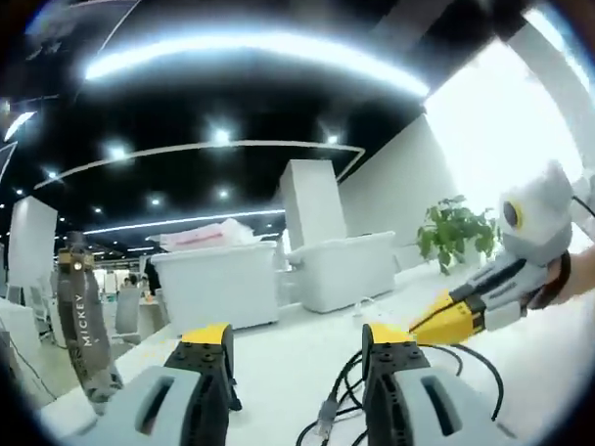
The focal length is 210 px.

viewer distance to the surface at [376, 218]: 11.7 ft
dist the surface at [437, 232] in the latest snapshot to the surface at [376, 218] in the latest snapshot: 9.8 ft
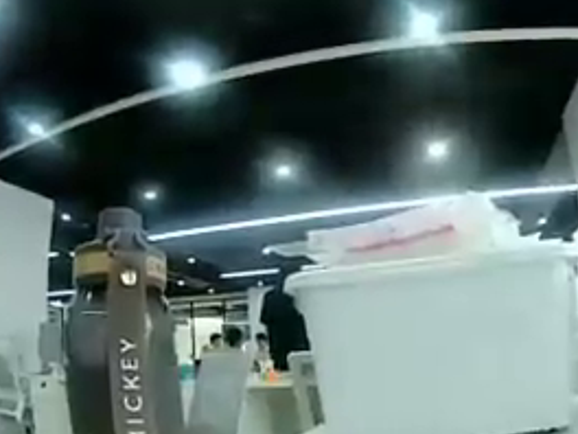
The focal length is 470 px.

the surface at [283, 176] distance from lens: 16.0 ft
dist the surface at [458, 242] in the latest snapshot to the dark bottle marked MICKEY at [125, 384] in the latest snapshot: 1.7 ft
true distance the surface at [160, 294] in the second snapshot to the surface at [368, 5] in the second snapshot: 9.4 ft
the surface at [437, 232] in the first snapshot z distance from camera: 2.4 ft
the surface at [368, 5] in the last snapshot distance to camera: 8.9 ft
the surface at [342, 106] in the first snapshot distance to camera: 8.1 ft
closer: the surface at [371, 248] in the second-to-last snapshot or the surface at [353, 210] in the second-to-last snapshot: the surface at [371, 248] in the second-to-last snapshot
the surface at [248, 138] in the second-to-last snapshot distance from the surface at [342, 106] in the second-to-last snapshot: 4.8 ft
